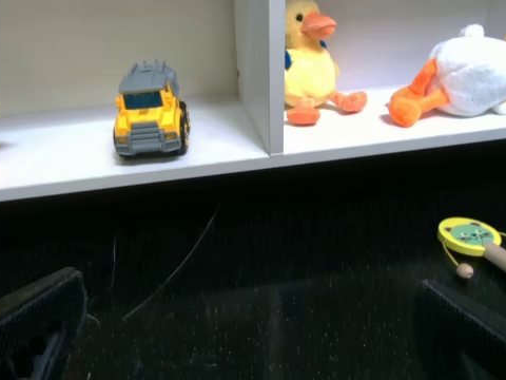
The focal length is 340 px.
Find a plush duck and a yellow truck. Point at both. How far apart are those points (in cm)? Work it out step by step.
Plush duck: at (482, 69), depth ≈ 31.0 cm
Yellow truck: at (151, 130), depth ≈ 29.1 cm
Difference in the image plane ≈ 30.4 cm
Depth difference = 31.0 - 29.1 = 1.9 cm
Distance = √(difference in the image plane² + depth difference²) = √(30.4² + 1.9²) = 30.5 cm
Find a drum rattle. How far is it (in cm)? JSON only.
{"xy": [467, 235], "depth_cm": 30.6}
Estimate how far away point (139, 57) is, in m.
0.425
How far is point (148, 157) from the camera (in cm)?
31.8
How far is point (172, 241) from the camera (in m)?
0.357
